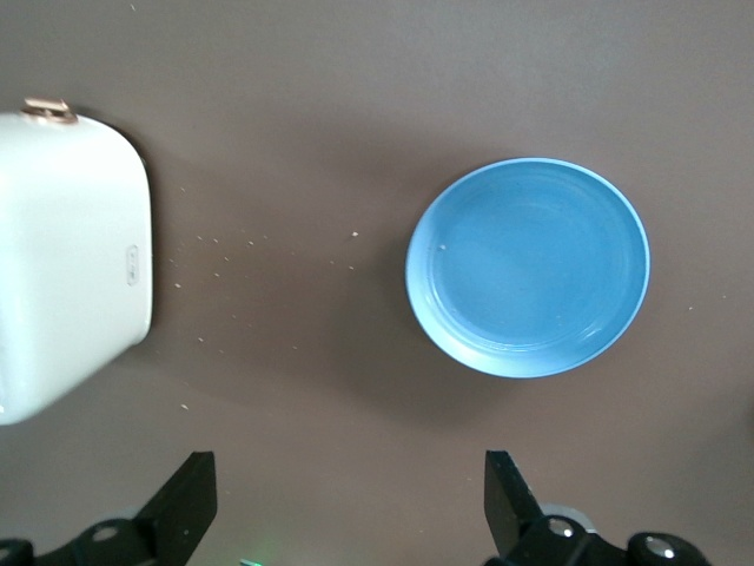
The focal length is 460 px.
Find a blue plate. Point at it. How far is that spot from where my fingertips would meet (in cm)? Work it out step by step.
Where the fingertips would meet: pixel (352, 460), depth ~ 16.4 cm
Blue plate: pixel (527, 264), depth ~ 40.0 cm
Ahead = object depth - fingertip depth = 40.0 - 16.4 = 23.6 cm
Right of the fingertips ~ 13.8 cm
Down from the fingertips ~ -8.3 cm
Distance = sqrt(ahead**2 + right**2 + down**2) = sqrt(23.6**2 + 13.8**2 + (-8.3)**2) = 28.6 cm
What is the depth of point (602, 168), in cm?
36.4
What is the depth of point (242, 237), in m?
0.437
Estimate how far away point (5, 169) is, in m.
0.293
